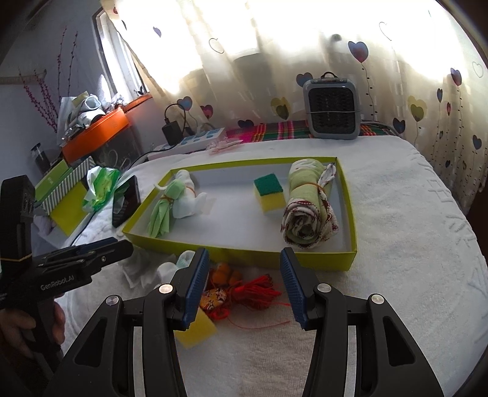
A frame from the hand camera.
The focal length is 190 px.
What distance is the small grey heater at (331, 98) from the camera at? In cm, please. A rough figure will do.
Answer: 30 cm.
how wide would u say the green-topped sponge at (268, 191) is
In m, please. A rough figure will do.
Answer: 0.03 m.
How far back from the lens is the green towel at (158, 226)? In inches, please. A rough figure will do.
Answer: 9 in.
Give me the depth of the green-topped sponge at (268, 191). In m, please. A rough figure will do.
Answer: 0.21 m.
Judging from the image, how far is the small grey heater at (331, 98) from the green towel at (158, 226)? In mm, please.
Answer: 379 mm.
